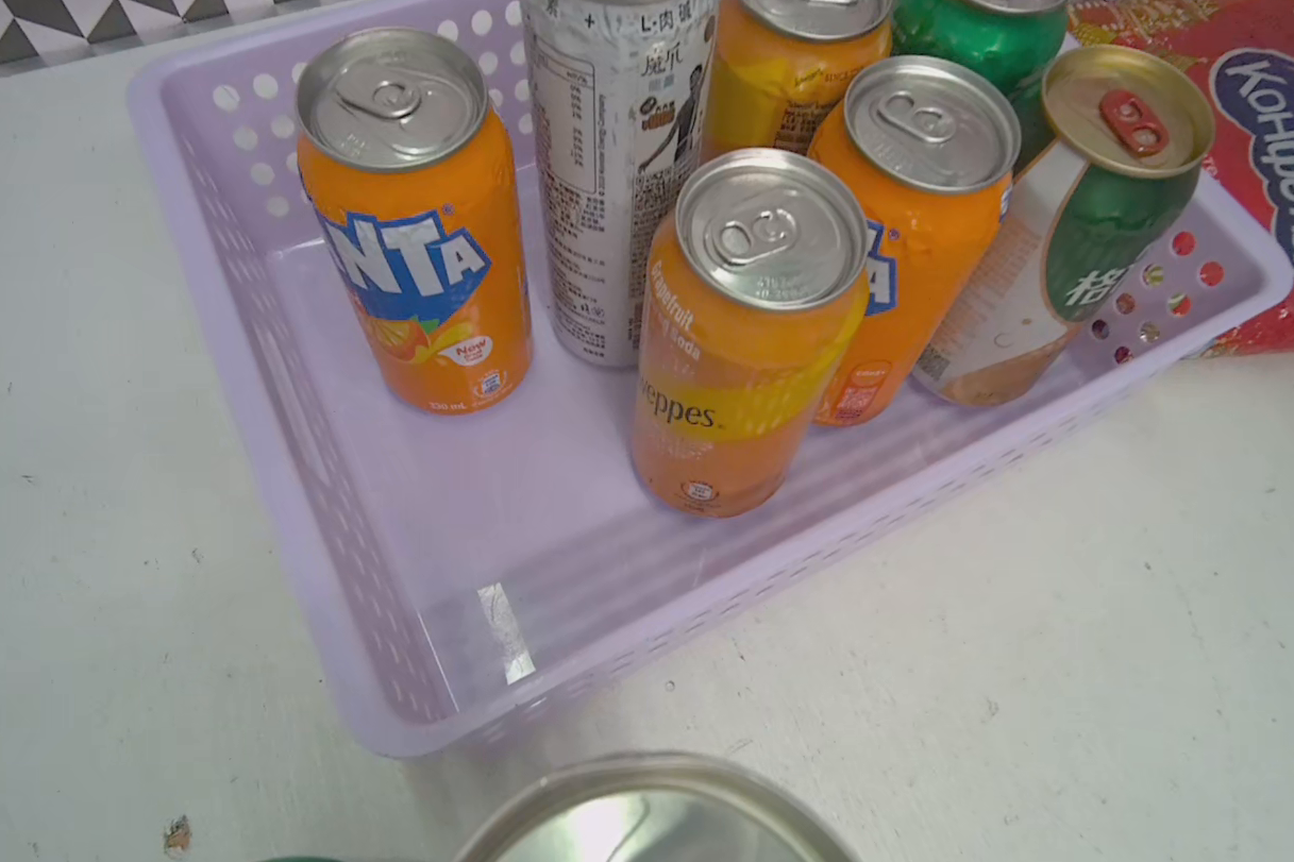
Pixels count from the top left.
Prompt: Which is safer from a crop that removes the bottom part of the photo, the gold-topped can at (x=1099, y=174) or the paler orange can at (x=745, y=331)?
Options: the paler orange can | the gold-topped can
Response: the gold-topped can

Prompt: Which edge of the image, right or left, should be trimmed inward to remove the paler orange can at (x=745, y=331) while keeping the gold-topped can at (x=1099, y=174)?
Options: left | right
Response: left

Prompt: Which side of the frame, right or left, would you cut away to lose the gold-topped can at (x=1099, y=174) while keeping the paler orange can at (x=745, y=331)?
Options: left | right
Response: right

